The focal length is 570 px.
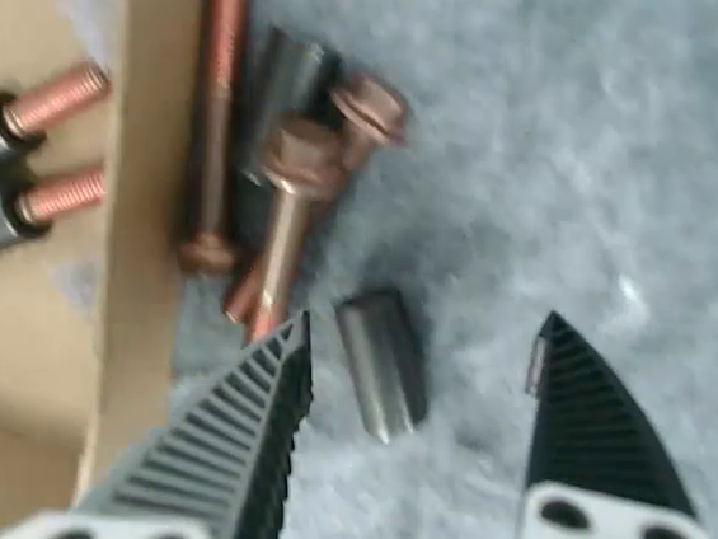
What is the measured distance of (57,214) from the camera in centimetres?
17.3

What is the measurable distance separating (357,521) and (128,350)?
8.2 centimetres

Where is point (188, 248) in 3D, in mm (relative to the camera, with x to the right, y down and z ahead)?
(-46, -6, 156)

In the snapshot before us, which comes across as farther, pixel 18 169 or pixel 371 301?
pixel 18 169

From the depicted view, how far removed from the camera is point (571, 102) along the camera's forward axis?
0.133 metres

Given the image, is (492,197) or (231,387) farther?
(492,197)

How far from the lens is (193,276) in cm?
16.4

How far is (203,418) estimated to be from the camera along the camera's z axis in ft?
0.307

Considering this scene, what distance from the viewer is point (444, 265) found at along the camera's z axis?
14.8 centimetres

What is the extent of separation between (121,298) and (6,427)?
0.101m

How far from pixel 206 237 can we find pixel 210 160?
20 millimetres

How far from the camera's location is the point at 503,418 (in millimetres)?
152

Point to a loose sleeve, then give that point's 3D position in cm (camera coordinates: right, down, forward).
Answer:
[383, 365], at (0.6, 2.5, 15.1)

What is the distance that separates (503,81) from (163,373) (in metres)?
0.121

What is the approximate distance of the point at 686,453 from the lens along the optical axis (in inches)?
5.57

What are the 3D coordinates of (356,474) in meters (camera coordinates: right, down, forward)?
(-0.001, 0.059, 0.167)

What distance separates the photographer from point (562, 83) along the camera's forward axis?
0.133 metres

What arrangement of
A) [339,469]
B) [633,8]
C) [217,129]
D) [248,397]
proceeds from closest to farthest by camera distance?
[248,397], [633,8], [217,129], [339,469]
